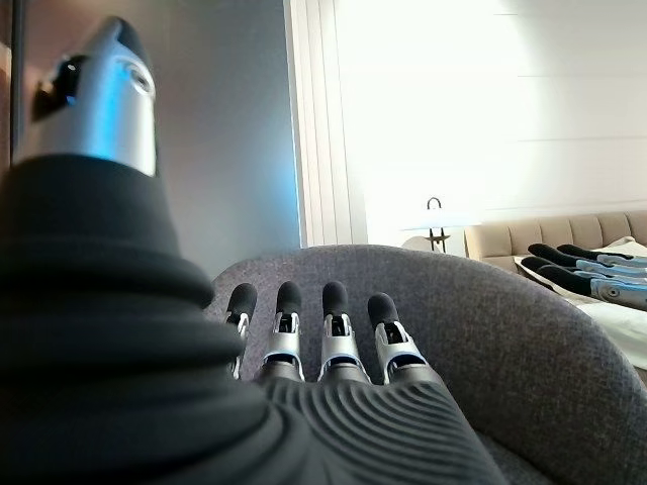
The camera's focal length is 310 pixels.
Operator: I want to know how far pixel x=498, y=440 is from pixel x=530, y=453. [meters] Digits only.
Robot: 0.055
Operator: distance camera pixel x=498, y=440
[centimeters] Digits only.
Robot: 56.9
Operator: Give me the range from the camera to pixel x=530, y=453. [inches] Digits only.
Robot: 20.4
